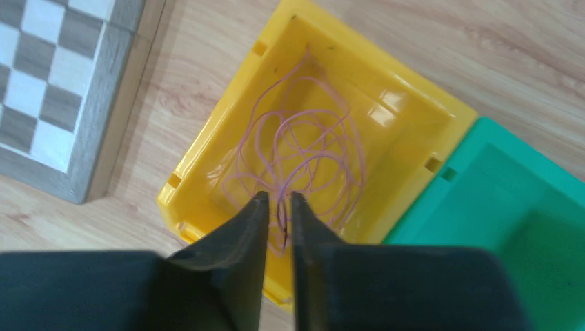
Which sits nearest the claw tips: the chessboard located at (67,38) or the yellow bin located at (394,124)? Reply in plain English.
Answer:
Nearer: the yellow bin
